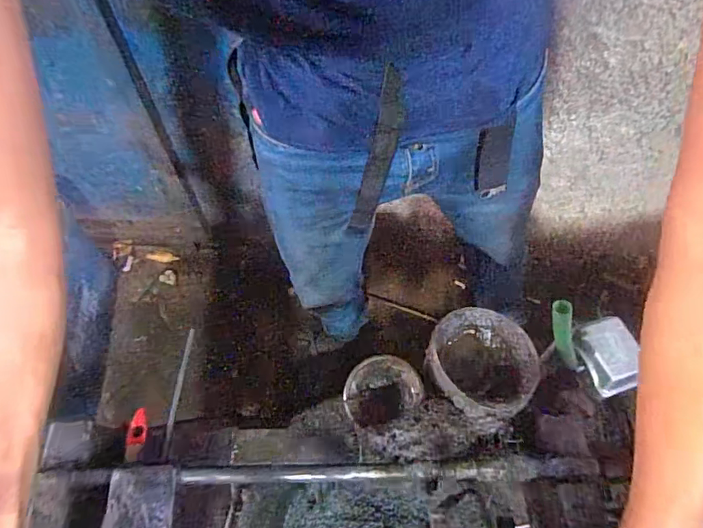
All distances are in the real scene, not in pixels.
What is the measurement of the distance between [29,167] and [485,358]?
0.474m

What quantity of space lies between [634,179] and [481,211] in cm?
61.0

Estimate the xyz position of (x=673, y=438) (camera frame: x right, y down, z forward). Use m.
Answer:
(0.194, 0.105, 0.288)

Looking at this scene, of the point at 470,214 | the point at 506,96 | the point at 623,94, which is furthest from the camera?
the point at 623,94

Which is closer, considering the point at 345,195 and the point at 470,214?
the point at 345,195

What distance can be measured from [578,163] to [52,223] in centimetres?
101.9

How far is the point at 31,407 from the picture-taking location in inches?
12.15

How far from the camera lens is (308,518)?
0.964 metres

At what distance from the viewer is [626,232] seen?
1.237m

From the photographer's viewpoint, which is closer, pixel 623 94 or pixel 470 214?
pixel 470 214

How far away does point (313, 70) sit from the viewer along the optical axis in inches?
18.06

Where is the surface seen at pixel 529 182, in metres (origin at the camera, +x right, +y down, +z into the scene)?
(0.247, -0.113, 0.663)

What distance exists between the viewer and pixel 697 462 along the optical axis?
0.281m

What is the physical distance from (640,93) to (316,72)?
70.3 centimetres

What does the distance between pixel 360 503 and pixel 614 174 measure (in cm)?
89.3

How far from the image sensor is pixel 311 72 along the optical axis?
460mm

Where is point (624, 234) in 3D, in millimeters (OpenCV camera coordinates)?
(712, -76, 1247)

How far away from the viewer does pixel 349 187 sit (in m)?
0.590

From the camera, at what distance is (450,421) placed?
47.7cm

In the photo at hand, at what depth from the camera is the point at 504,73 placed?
1.504 feet

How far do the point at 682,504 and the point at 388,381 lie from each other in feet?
1.012

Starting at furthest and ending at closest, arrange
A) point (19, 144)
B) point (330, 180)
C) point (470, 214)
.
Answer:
point (470, 214), point (330, 180), point (19, 144)

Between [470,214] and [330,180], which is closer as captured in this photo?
[330,180]
